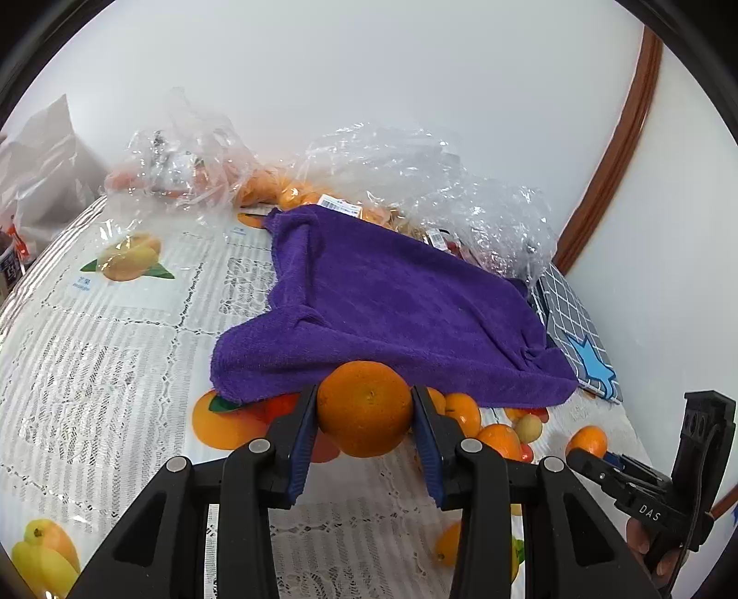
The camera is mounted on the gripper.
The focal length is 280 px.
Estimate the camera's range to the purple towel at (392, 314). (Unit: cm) 26.3 cm
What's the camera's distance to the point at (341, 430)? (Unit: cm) 9.9 cm
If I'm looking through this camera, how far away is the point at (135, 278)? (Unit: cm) 16.4 cm
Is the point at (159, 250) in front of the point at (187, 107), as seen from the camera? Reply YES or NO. YES
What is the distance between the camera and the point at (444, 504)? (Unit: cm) 6.4 cm
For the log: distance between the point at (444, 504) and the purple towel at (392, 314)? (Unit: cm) 20.7 cm
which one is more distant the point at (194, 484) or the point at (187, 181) the point at (187, 181)
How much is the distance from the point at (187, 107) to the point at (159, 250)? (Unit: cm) 29.7 cm
